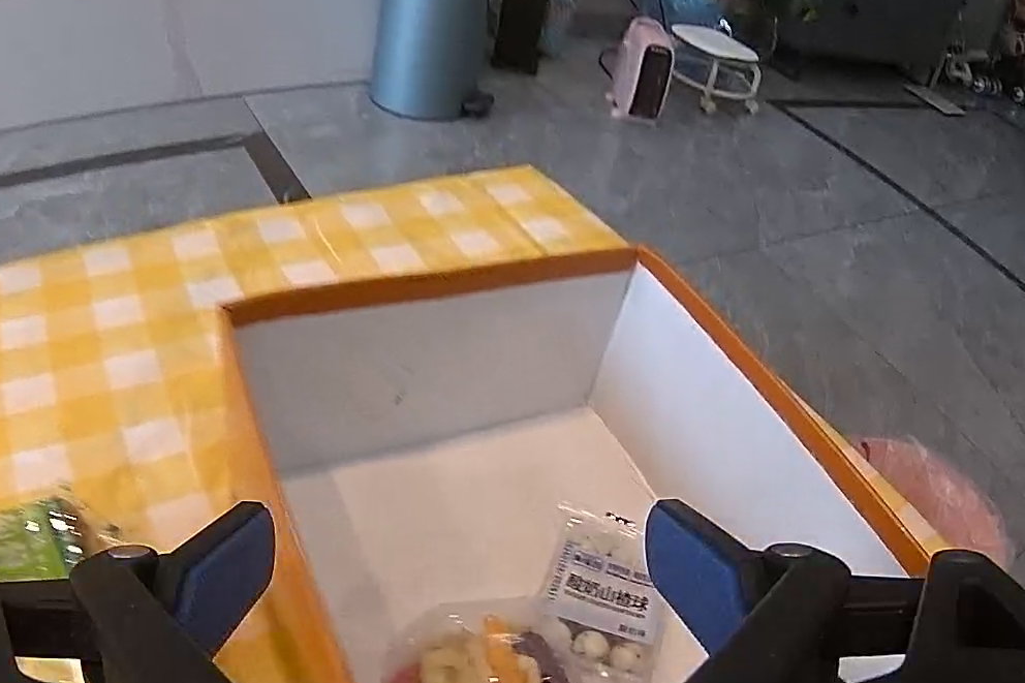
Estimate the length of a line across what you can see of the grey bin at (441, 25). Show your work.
Actual span ≈ 22.6 cm
Endpoints: (380, 17), (486, 32)
Apparent span = √((486 - 380)² + (32 - 17)²) = 107 px
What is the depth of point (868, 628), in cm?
8.4
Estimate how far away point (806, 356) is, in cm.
121.2
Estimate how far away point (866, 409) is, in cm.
113.3
